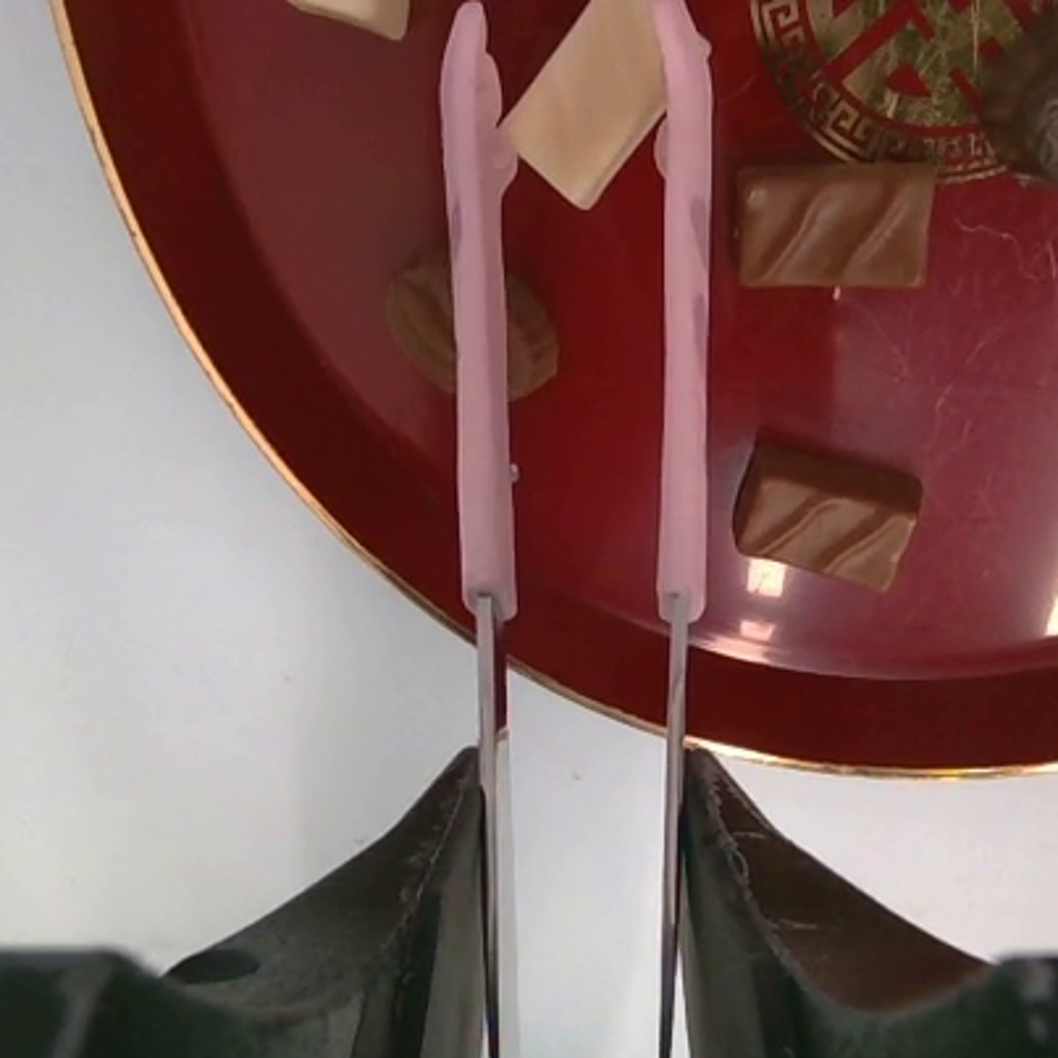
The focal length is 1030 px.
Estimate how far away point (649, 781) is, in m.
0.264
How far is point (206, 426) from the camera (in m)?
0.233
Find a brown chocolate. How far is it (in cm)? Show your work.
Pixel: (838, 224)
Opposite edges: (739, 225), (928, 225)
Size in pixels = 928 - 739 = 189 px
Physical size ≈ 3.2 cm
Depth = focal length · physical size / size in pixels = 1030 · 3.2 / 189 = 17.4 cm
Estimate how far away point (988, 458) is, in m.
0.209
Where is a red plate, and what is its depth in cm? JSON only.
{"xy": [1048, 628], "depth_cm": 22.3}
